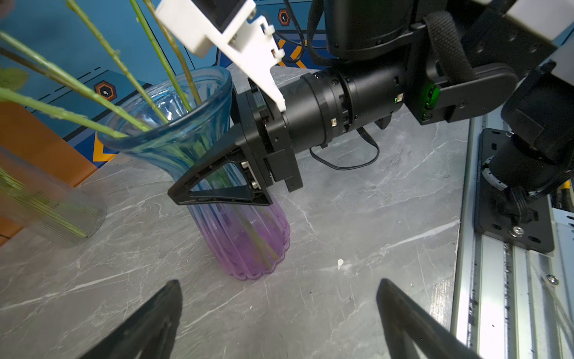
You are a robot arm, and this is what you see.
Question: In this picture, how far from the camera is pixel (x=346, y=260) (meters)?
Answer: about 0.27 meters

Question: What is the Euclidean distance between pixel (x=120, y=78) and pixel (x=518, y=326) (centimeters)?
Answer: about 82 centimeters

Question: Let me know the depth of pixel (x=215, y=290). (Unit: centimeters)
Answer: about 28 centimeters

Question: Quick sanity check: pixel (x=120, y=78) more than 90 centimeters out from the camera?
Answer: no

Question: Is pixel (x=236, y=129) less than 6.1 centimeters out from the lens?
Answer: no

